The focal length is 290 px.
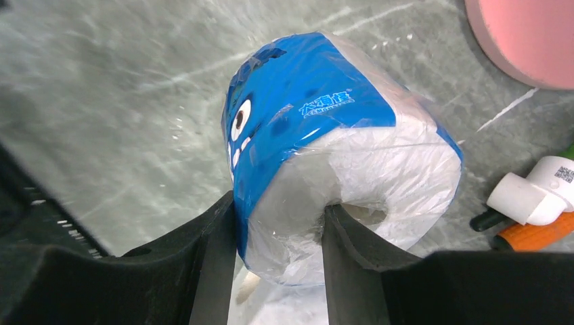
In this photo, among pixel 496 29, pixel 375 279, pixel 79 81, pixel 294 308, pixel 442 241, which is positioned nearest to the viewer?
pixel 375 279

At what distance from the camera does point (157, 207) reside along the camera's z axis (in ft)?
0.85

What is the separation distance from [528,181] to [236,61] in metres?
0.26

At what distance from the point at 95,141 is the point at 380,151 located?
0.795 ft

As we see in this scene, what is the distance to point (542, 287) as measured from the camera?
0.100 feet

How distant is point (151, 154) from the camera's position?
9.84 inches

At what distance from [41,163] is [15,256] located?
28.3cm

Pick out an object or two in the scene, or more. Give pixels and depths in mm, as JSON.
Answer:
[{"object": "blue cartoon-eyed paper towel roll", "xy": [318, 114], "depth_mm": 103}]

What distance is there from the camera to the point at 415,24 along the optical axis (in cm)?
23.4

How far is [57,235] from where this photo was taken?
0.26m

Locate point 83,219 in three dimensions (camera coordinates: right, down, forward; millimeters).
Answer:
(-187, 53, 261)

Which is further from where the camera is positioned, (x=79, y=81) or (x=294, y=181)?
(x=79, y=81)

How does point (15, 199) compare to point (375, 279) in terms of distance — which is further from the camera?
point (15, 199)

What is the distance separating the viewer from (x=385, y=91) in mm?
113

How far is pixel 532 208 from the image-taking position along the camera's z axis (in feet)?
0.74

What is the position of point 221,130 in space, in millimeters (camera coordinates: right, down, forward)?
(-60, -26, 247)

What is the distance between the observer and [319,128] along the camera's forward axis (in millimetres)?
100
